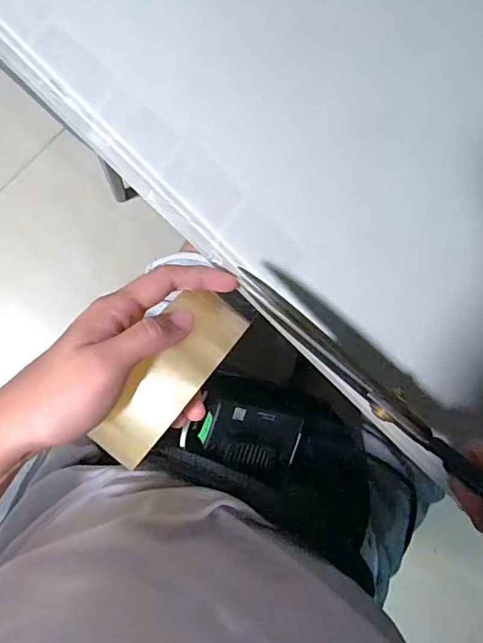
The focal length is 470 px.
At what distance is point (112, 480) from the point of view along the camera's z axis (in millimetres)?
373

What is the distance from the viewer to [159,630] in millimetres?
222

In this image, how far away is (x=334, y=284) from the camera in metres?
0.305

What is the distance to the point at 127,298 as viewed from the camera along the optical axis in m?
0.275

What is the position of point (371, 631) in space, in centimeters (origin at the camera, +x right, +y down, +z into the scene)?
(7.9, 18.8, 28.3)

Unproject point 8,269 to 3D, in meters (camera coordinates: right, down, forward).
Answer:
(-0.486, -0.109, 0.970)

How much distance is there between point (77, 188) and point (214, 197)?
75.9 centimetres

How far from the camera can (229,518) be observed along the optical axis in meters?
0.323

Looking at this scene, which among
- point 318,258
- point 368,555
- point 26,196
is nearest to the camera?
point 318,258

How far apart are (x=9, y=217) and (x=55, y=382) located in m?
0.846

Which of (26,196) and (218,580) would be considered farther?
(26,196)

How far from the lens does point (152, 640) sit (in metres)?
0.215

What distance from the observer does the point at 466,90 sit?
0.311 m

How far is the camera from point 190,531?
296mm

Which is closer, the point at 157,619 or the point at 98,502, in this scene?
the point at 157,619

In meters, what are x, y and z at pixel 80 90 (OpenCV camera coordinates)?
(-0.095, -0.136, 0.274)

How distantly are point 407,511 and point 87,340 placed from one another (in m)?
0.383

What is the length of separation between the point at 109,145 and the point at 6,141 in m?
0.877

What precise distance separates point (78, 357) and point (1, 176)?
929mm

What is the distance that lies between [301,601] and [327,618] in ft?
0.055

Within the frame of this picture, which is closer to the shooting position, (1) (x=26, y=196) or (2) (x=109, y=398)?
(2) (x=109, y=398)

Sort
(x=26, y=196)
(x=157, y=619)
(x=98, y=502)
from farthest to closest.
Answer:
(x=26, y=196) > (x=98, y=502) > (x=157, y=619)

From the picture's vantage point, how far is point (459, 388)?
0.308m
